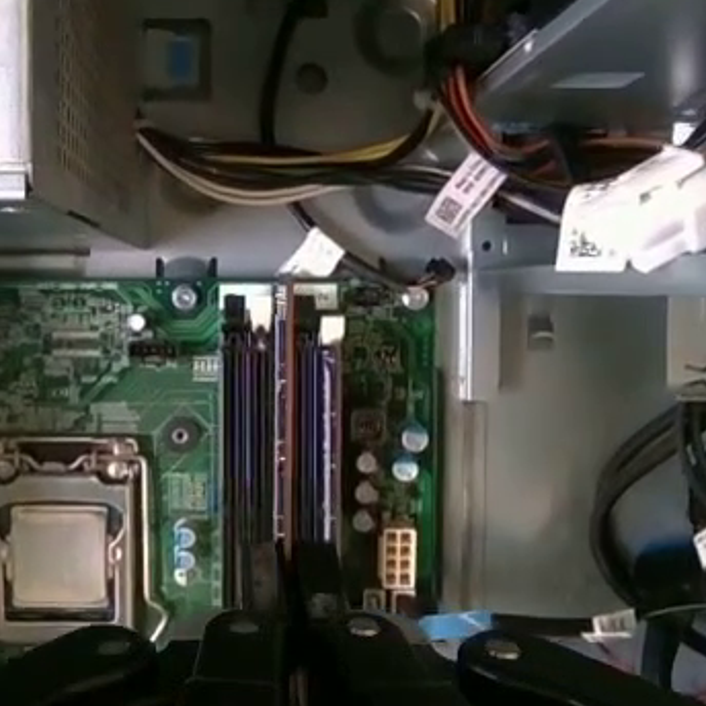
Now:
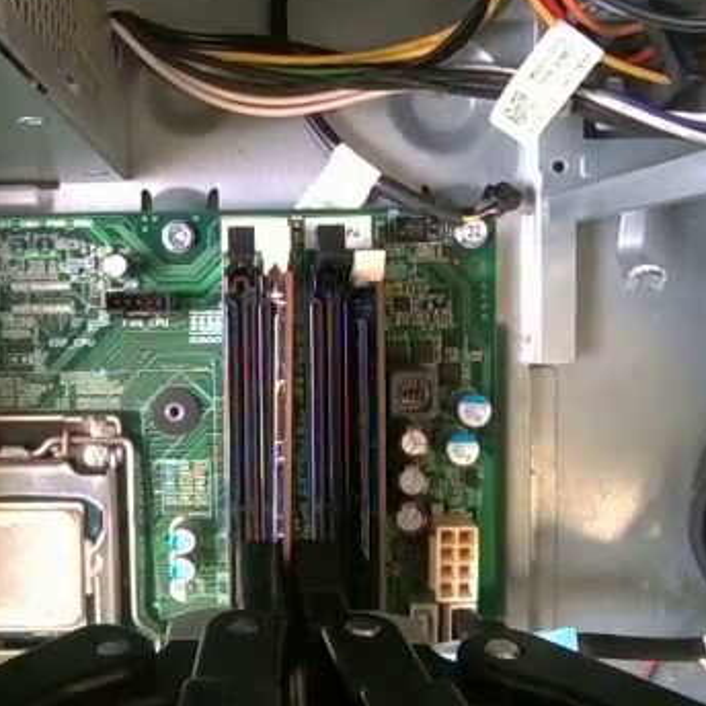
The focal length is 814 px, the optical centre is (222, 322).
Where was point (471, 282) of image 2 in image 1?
[415, 336]
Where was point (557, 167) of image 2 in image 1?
[485, 246]
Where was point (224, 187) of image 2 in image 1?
[222, 256]
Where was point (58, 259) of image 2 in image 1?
[89, 314]
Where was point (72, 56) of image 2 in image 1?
[112, 184]
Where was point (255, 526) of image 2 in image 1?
[242, 527]
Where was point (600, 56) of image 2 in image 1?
[507, 175]
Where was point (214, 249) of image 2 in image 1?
[213, 307]
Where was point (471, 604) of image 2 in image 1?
[410, 590]
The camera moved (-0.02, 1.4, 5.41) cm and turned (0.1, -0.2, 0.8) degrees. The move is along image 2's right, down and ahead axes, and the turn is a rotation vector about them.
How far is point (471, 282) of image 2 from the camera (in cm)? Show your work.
Same point in image 1: (415, 336)
Lens distortion: small
With the camera's turn undone = (415, 336) rotated by (-0.1, 0.2, -0.8) degrees = (418, 335)
Disparity in x = 418 - 471 = -53 px
Pixels from centre = 418 - 222 = 196 px
Depth = (focal length * move right - pixels from centre * move ahead) / disparity = (814 * (-0.02) - 196 * 5.41) / (-53) = (-16.28 - 1060.36) / (-53) = -1076.64 / (-53) = 20.3 cm
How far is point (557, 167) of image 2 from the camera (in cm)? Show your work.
Same point in image 1: (485, 246)
Lens distortion: small
With the camera's turn undone = (485, 246) rotated by (-0.1, 0.2, -0.8) degrees = (487, 244)
Disparity in y = 244 - 167 = 77 px
Pixels from centre = 244 - 322 = -78 px
Depth = (focal length * move down - pixels from centre * move ahead) / disparity = (814 * 1.4 - (-78) * 5.41) / 77 = (1139.6 - (-421.98)) / 77 = 1561.58 / 77 = 20.3 cm
